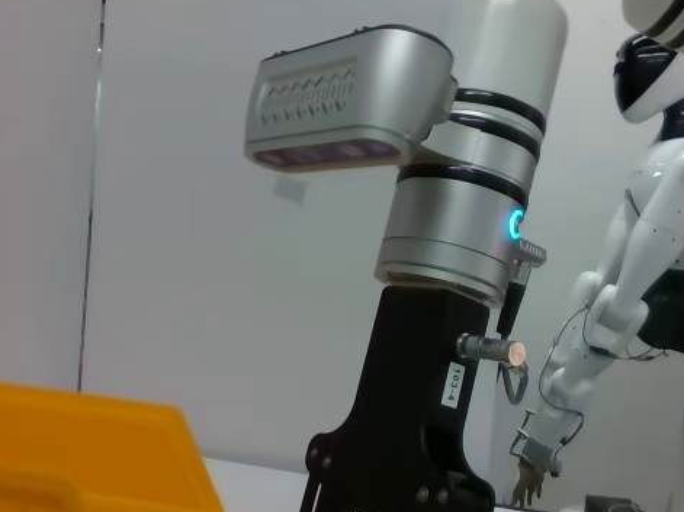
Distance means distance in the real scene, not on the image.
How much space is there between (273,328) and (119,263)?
0.166 m

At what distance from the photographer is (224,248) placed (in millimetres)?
832

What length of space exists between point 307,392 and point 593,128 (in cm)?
173.9

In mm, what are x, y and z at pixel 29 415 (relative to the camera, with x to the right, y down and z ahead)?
(-197, 101, 551)

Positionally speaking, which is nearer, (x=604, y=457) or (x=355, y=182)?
(x=355, y=182)

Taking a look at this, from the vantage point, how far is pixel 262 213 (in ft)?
2.702

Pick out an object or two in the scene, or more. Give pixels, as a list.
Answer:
- trash can [23,463]

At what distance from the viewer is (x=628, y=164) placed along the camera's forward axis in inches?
92.48

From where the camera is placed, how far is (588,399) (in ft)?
6.238

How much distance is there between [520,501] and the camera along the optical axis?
2181 mm

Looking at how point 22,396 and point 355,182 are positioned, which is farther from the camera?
point 355,182

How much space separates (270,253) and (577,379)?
4.035ft

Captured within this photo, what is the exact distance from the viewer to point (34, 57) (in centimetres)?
74.1

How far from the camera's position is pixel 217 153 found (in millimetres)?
827

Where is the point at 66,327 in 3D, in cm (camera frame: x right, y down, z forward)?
(-26.4, 6.8, 83.4)

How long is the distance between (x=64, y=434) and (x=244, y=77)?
0.396 m

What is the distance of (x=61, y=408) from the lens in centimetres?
54.8
